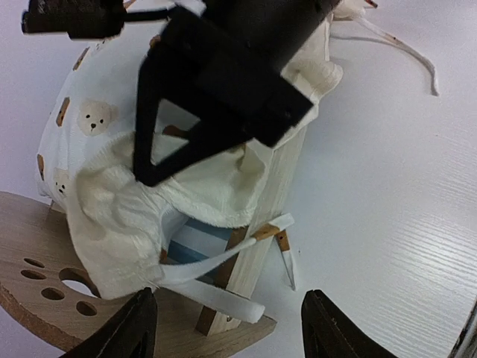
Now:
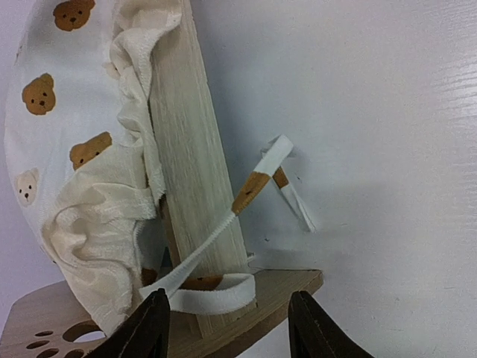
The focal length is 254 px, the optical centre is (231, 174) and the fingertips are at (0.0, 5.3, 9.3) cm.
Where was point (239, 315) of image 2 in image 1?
[229, 328]
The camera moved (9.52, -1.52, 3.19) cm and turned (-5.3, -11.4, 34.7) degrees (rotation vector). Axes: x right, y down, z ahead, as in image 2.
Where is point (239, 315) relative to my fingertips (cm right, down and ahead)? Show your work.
Same point in image 1: (229, 328)
Lens distortion: too large to triangulate
Depth ≈ 14.8 cm
Right of the camera ≈ 0.5 cm
Down from the camera ≈ 9.2 cm
Offset = (right, down, depth) − fingertips = (0.5, 9.2, 14.8) − (0.0, 5.3, 9.3) = (0.5, 3.9, 5.5) cm
Is that point where the fingertips would close? no
